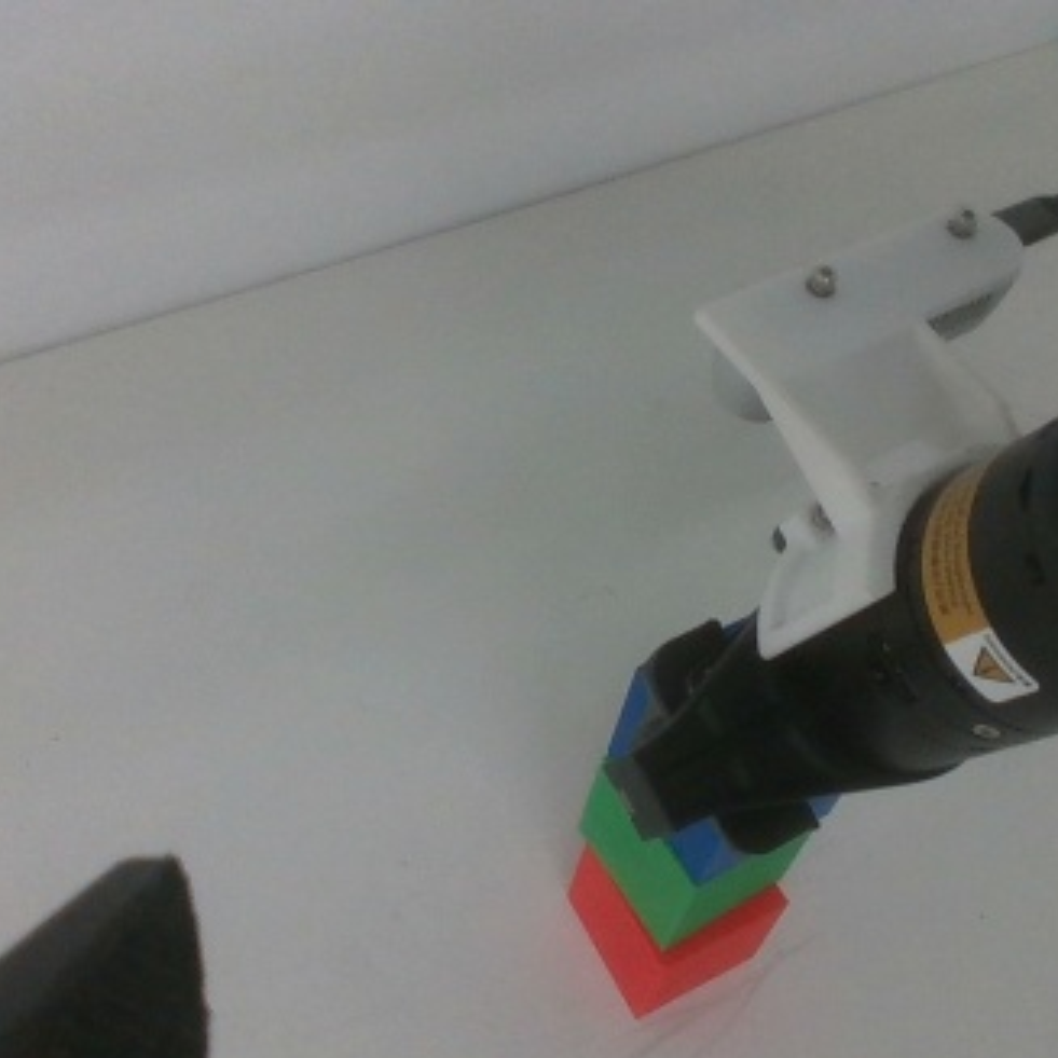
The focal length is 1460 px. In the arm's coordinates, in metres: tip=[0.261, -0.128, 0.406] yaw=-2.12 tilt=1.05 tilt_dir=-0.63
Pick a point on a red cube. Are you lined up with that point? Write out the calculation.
Red cube: pixel (648, 969)
Where the gripper would land if it went straight down: below the picture
Gap right in the picture ≈ 0.052 m
Gap up in the picture ≈ 0.148 m
Picture right, in the arm's axes = (cos(yaw), sin(yaw)) = (cos(-2.12), sin(-2.12)) = (-0.522, -0.853)
Picture up, in the arm's axes = (-sin(yaw), cos(yaw)) = (0.853, -0.522)
Move = gap right × picture right + gap up × picture up = 0.052 × (-0.522, -0.853) + 0.148 × (0.853, -0.522) = (0.099, -0.122) m
Goal = tip + move = (0.261, -0.128) + (0.099, -0.122) = (0.360, -0.250) m
Length of the move = √(0.099² + (-0.122)²) = 0.157 m
Lined up (within 0.02 m)? 0.157 ≥ 0.02, so no
